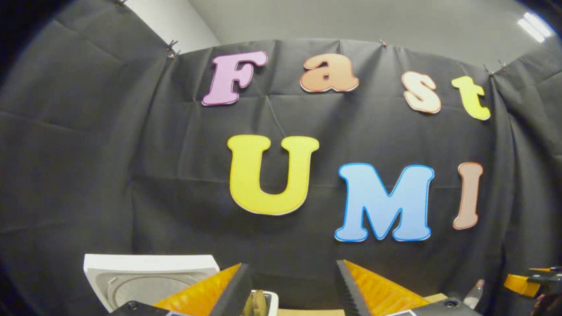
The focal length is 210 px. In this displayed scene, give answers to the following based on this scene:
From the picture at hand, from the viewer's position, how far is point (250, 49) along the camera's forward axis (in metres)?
0.965

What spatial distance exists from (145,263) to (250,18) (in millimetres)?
2558

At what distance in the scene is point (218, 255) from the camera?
28.70 inches

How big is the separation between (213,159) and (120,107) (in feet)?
1.872

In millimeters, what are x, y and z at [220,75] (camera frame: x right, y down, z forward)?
(-305, -467, 938)

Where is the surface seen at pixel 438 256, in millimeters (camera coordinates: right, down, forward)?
(626, 431, 568)

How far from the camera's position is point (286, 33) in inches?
81.21

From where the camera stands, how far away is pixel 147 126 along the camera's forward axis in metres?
0.913

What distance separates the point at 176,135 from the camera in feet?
2.883

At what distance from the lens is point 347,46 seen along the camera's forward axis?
0.857m

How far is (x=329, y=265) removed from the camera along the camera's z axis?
66.5 centimetres

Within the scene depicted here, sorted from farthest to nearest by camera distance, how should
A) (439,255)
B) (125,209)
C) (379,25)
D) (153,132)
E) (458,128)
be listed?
1. (379,25)
2. (153,132)
3. (125,209)
4. (458,128)
5. (439,255)

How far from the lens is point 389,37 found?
1.769m

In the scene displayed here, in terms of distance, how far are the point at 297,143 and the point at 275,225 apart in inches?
13.97

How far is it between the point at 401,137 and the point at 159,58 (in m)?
1.342

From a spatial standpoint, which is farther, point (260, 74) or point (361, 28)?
point (361, 28)

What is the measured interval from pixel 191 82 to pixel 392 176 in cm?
104.7

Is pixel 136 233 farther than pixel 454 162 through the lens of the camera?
Yes

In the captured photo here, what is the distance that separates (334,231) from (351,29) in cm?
232.5

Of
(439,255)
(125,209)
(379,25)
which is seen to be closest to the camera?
(439,255)

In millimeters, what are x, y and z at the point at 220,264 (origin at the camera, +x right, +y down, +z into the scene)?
(-255, 483, 720)

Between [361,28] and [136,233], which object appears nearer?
[136,233]

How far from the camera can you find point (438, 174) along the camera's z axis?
63.6cm
